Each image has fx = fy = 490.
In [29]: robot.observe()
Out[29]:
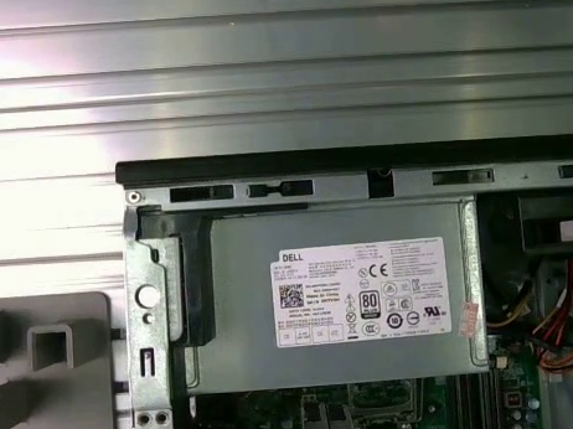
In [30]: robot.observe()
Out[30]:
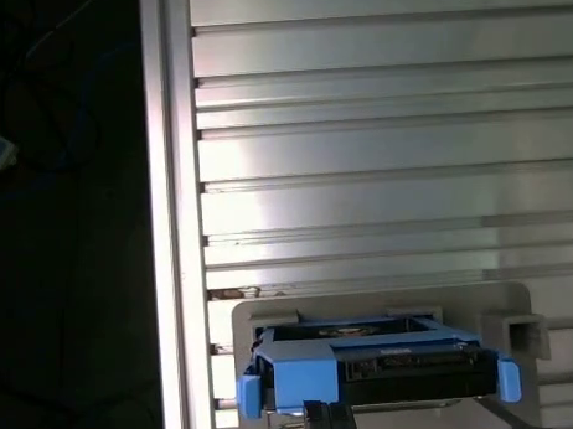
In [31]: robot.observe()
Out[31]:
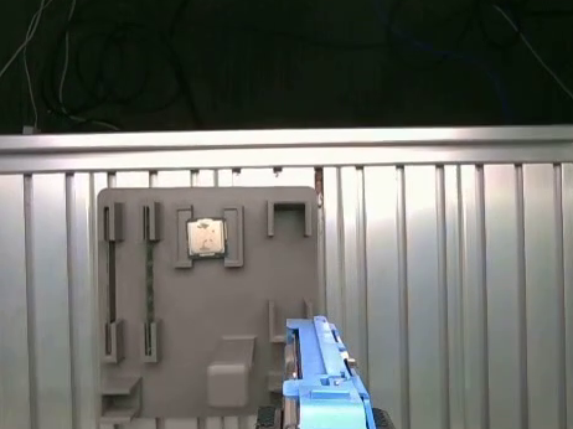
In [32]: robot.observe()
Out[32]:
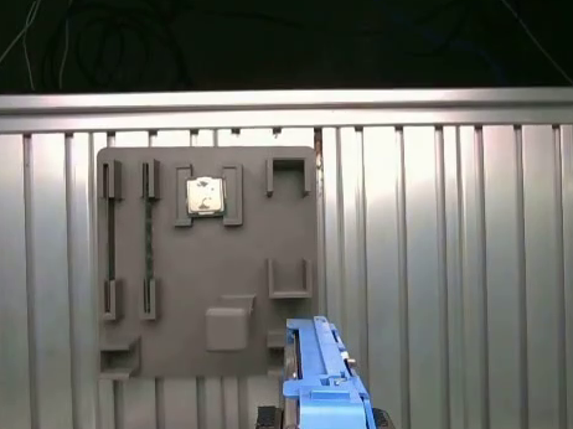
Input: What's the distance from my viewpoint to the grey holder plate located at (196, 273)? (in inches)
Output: 18.1 inches.
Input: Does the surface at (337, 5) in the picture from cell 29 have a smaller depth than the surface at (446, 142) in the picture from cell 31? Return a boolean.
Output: True
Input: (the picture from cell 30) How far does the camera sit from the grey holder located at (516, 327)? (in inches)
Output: 13.0 inches.
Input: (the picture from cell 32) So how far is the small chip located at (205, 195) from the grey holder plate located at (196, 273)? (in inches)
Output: 2.9 inches.
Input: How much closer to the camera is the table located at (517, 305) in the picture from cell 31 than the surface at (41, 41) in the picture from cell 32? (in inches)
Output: 33.2 inches.
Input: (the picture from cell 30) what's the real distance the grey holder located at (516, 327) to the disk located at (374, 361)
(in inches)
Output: 7.0 inches.
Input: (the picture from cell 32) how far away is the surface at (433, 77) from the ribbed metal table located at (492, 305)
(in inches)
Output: 39.1 inches.
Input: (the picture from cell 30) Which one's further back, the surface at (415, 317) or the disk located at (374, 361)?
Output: The surface at (415, 317).
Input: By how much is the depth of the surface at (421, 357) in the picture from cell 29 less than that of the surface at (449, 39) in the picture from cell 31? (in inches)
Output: 44.2 inches.
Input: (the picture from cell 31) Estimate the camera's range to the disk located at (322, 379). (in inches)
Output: 6.0 inches.
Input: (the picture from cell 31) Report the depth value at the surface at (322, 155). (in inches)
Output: 18.8 inches.
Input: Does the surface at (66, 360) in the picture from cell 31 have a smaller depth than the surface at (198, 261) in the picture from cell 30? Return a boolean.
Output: False
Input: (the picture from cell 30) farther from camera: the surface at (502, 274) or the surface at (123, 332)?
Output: The surface at (123, 332).
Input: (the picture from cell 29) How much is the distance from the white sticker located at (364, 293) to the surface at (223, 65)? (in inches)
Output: 9.6 inches.
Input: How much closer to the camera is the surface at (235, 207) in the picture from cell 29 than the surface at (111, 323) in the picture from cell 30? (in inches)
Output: 37.5 inches.
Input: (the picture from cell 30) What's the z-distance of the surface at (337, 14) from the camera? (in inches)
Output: 14.9 inches.
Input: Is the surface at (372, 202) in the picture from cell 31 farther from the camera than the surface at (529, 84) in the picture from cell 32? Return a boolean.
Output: False
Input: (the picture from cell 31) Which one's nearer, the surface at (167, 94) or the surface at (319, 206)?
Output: The surface at (319, 206).
